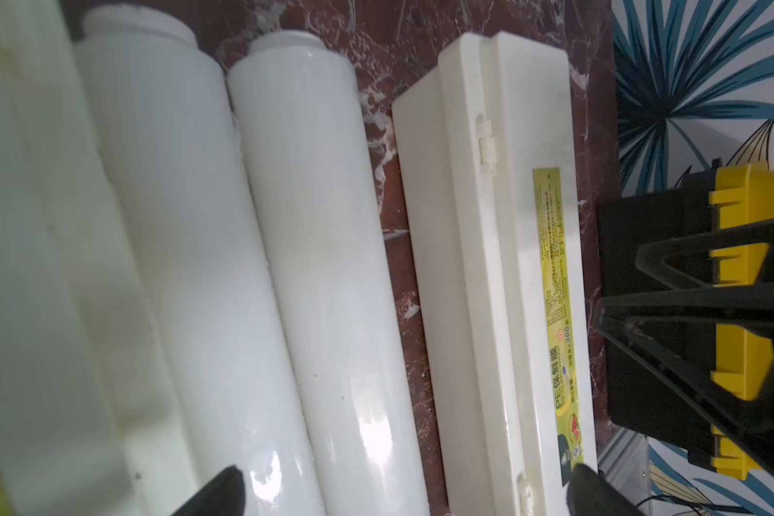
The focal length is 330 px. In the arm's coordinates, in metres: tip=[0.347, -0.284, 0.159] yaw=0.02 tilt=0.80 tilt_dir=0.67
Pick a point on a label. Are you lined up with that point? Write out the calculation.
Label: at (547, 178)
Spot straight below the gripper: (288, 397)
Error right in the image ~ 0.154 m
Error up in the image ~ 0.120 m
Image right, in the arm's axes = (cos(yaw), sin(yaw)) = (cos(0.02), sin(0.02)) = (1.000, 0.020)
Image up, in the arm's axes = (-sin(yaw), cos(yaw)) = (-0.020, 1.000)
Move = error right * image right + error up * image up = 0.154 * (1.000, 0.020) + 0.120 * (-0.020, 1.000) = (0.152, 0.123) m
Target = tip + move = (0.347, -0.284) + (0.152, 0.123) = (0.499, -0.161) m
Length of the move = sqrt(0.152**2 + 0.123**2) = 0.196 m
Lined up (within 0.02 m)? 0.196 >= 0.02, so no
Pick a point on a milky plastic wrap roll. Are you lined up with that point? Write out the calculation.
Milky plastic wrap roll: at (293, 84)
Spot straight below the gripper: (288, 397)
Error right in the image ~ -0.003 m
Error up in the image ~ 0.138 m
Image right, in the arm's axes = (cos(yaw), sin(yaw)) = (cos(0.02), sin(0.02)) = (1.000, 0.020)
Image up, in the arm's axes = (-sin(yaw), cos(yaw)) = (-0.020, 1.000)
Move = error right * image right + error up * image up = -0.003 * (1.000, 0.020) + 0.138 * (-0.020, 1.000) = (-0.006, 0.138) m
Target = tip + move = (0.347, -0.284) + (-0.006, 0.138) = (0.341, -0.146) m
Length of the move = sqrt((-0.006)**2 + 0.138**2) = 0.138 m
Lined up (within 0.02 m)? 0.138 >= 0.02, so no
